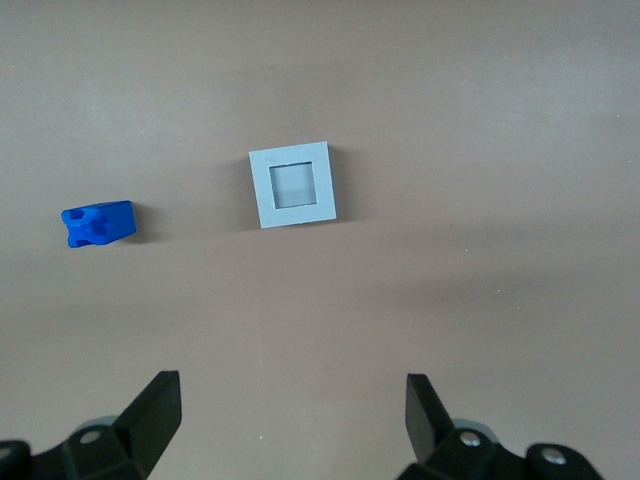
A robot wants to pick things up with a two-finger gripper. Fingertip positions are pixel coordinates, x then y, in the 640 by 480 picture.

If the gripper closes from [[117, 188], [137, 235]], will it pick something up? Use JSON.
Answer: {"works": false, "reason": "misses"}

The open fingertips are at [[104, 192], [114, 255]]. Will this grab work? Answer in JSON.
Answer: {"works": true}

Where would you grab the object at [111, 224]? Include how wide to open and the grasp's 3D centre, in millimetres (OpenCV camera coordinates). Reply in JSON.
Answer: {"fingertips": [[65, 201], [117, 250]], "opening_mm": 84, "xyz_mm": [-288, -18, 473]}

